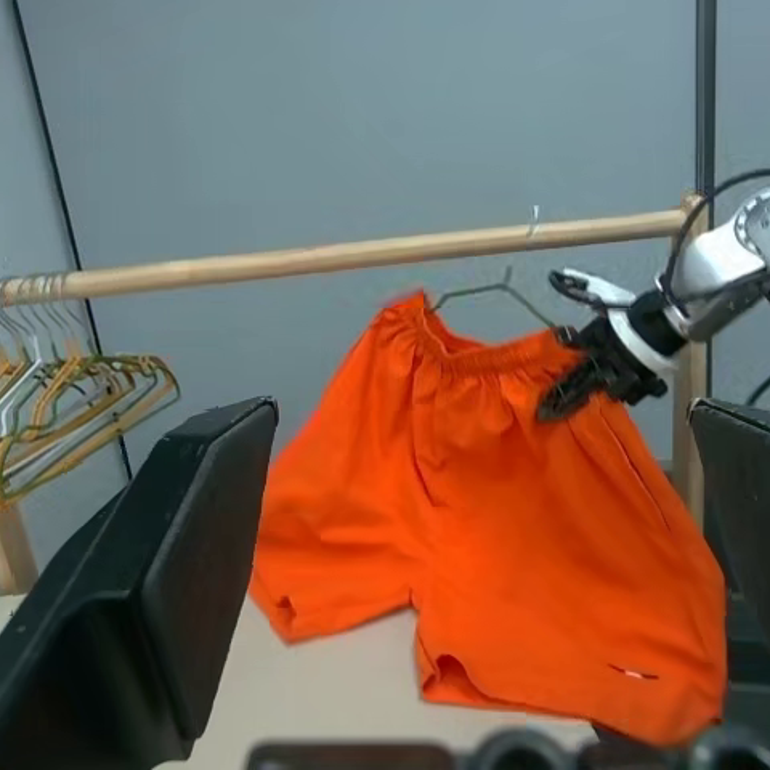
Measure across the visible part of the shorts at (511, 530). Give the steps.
Physical span ≈ 29.7 cm
Edge pixels: (462, 705), (565, 344)
Apparent span = √((565 - 462)² + (705 - 344)²) = 375 px
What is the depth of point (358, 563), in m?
0.60
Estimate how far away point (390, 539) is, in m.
0.60
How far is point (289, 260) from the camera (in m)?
0.67
